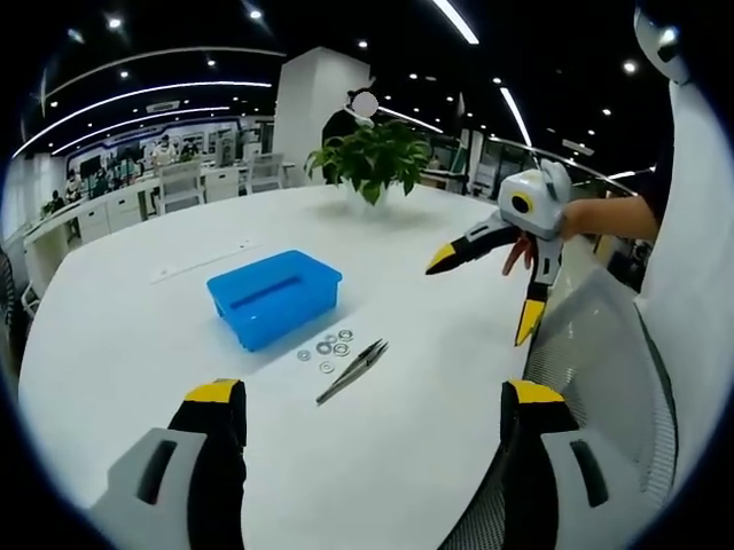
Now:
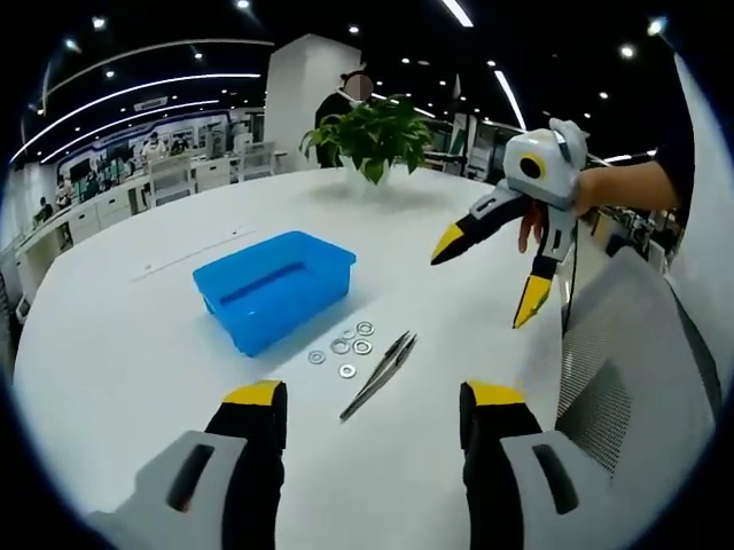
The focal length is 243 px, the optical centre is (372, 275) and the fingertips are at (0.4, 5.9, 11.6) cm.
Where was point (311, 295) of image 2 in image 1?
[304, 305]
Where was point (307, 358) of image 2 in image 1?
[296, 355]
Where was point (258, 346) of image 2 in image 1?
[258, 344]
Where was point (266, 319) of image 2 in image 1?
[267, 323]
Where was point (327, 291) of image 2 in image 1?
[317, 303]
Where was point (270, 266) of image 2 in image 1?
[272, 278]
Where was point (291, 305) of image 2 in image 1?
[288, 313]
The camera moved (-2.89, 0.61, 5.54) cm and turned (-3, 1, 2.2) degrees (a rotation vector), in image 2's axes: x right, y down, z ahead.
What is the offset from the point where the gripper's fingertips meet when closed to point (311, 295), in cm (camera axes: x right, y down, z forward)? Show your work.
Match in image 1: (304, 305)
Lens distortion: too large to triangulate
Depth ≈ 24.7 cm
Right of the camera ≈ -6.4 cm
Down from the camera ≈ 2.0 cm
Offset = (right, down, depth) − fingertips = (-6.4, 2.0, 24.7) − (0.4, 5.9, 11.6) = (-6.8, -3.9, 13.1) cm
Between the fingers? no
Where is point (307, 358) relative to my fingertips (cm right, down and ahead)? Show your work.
Match in image 1: (296, 355)
Lens distortion: too large to triangulate
Depth ≈ 21.6 cm
Right of the camera ≈ -6.1 cm
Down from the camera ≈ 7.8 cm
Offset = (right, down, depth) − fingertips = (-6.1, 7.8, 21.6) − (0.4, 5.9, 11.6) = (-6.5, 1.9, 10.0) cm
Between the fingers? no
